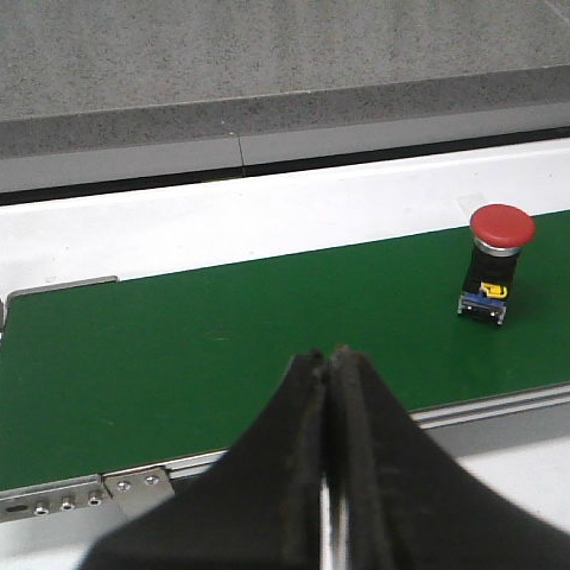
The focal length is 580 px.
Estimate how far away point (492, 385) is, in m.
0.36
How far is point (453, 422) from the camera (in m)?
0.36
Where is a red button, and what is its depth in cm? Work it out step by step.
Location: (499, 225)
Opposite edges: (470, 226), (534, 226)
Apparent size = 534 - 470 = 64 px
Actual size: about 3.7 cm
Distance from the camera = focal length * actual size / apparent size = 580 * 3.7 / 64 = 33.5 cm
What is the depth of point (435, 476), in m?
0.07
